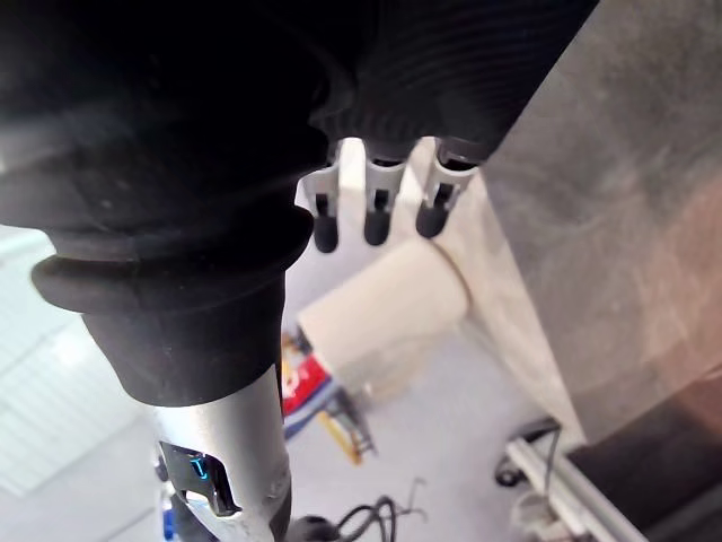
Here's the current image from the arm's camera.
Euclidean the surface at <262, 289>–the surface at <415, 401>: 78.3 cm
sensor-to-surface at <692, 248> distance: 19.9 cm
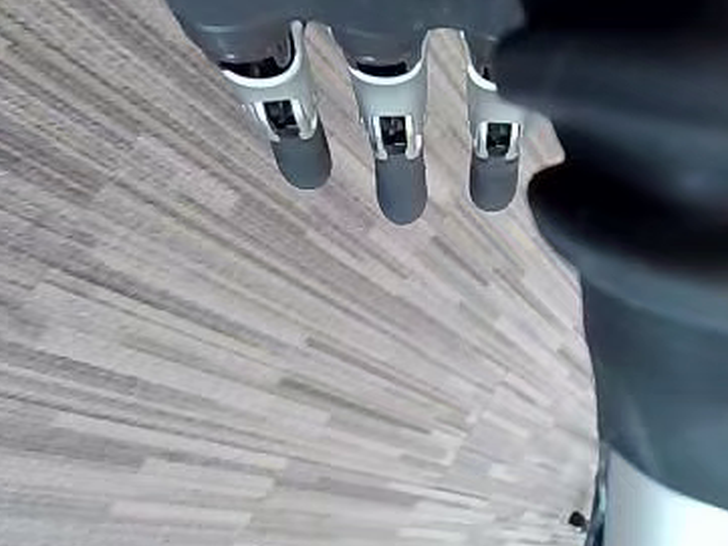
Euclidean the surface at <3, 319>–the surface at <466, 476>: 93.5 cm
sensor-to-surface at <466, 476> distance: 127.2 cm
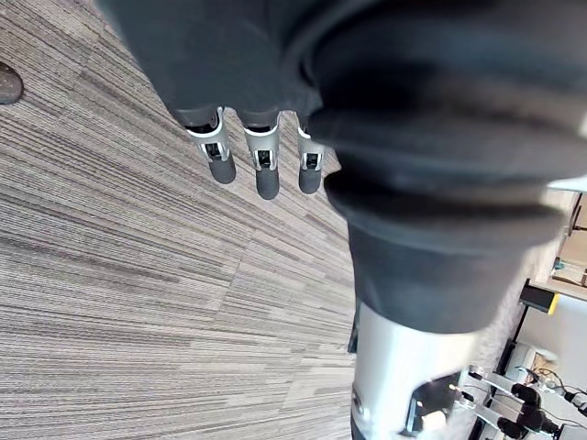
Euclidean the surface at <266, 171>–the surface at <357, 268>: 11.7 cm
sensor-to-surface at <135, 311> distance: 56.6 cm
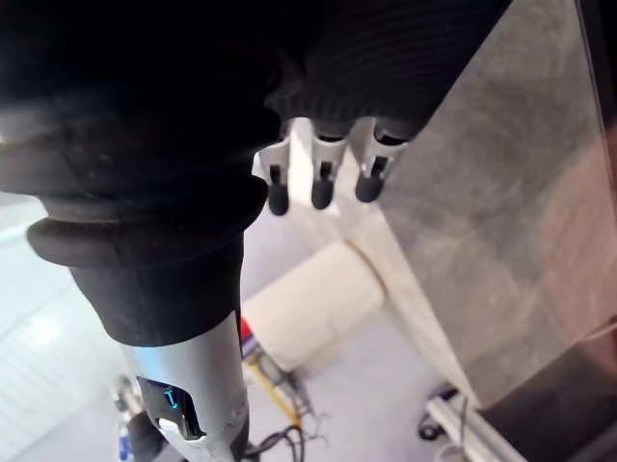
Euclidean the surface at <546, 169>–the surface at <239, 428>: 24.4 cm
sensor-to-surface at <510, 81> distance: 17.3 cm
